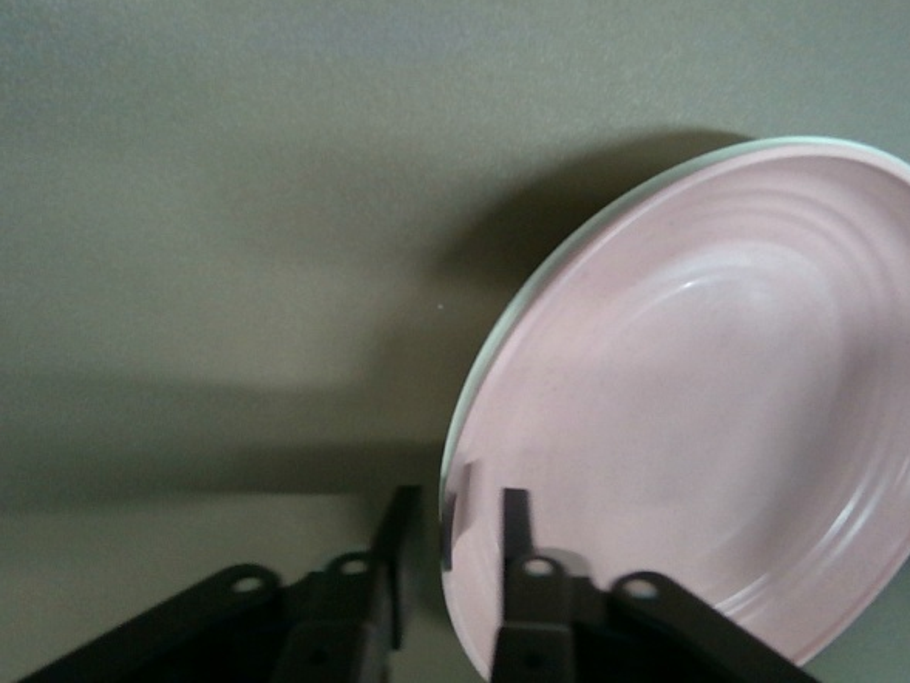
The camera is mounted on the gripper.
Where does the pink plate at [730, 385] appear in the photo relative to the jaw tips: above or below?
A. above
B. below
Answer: A
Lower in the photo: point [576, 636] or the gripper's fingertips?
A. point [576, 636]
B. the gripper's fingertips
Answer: A
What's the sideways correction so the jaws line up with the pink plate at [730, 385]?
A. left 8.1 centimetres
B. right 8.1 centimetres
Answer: B
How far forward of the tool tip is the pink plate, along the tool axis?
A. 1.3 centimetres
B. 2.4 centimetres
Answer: B
